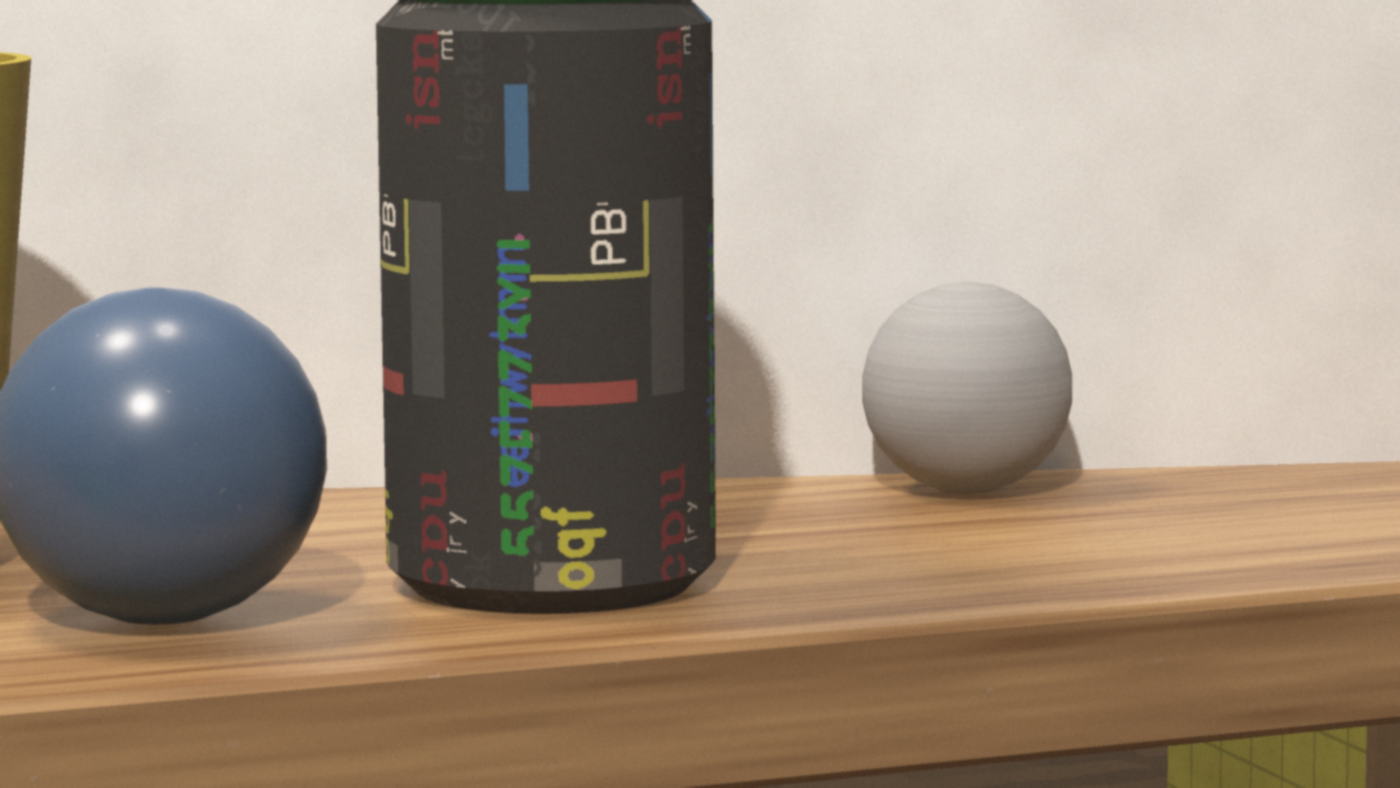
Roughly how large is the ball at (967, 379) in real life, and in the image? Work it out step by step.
Actual size ≈ 4.9 cm
Opposite edges: (967, 282), (967, 492)
Size in pixels = 492 − 282 = 210 px
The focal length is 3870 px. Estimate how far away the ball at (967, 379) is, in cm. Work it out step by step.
Distance from the camera = focal length × actual size ÷ size in pixels = 3870 × 4.9 ÷ 210 = 90.3 cm
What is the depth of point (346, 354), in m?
0.917
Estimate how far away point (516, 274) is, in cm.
75.9
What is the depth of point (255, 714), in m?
0.717
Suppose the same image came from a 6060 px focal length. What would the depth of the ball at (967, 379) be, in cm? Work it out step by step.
Distance from the camera = focal length × actual size ÷ size in pixels = 6060 × 4.9 ÷ 210 = 141.4 cm
